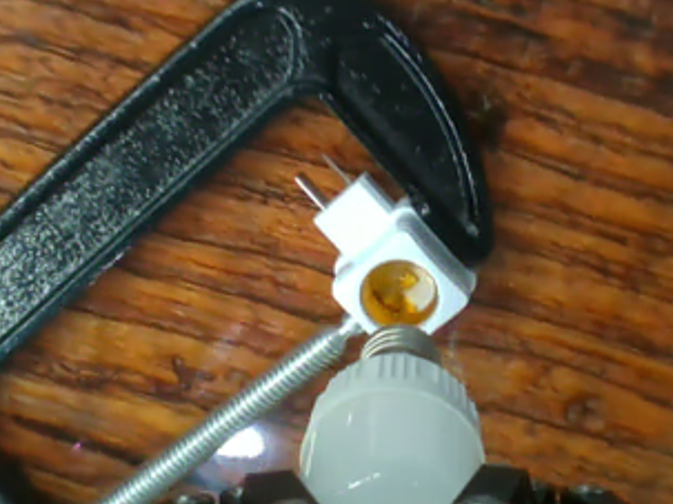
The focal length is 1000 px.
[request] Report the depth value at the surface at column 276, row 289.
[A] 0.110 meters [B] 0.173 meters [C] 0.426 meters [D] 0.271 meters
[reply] C
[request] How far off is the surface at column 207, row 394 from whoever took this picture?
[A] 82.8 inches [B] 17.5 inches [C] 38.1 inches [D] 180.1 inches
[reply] B
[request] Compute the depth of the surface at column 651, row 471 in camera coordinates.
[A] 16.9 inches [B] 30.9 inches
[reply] A
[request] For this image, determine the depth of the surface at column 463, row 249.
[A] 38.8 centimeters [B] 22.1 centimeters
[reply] A
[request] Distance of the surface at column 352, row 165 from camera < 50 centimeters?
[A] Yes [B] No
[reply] A
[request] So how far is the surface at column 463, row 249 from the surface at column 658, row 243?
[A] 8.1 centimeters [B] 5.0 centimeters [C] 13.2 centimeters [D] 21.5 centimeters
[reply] A
